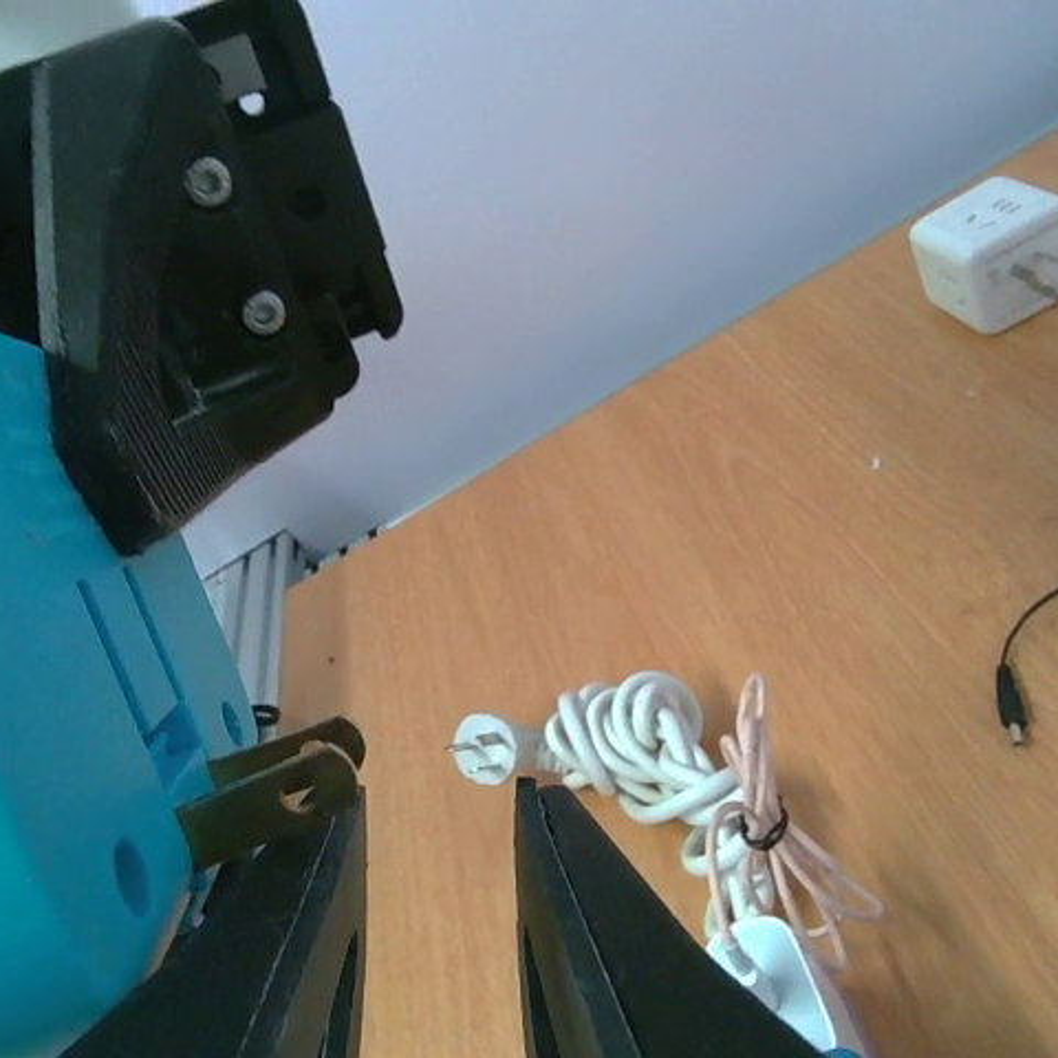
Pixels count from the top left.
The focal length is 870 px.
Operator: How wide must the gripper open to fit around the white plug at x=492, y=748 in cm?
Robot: 4.0
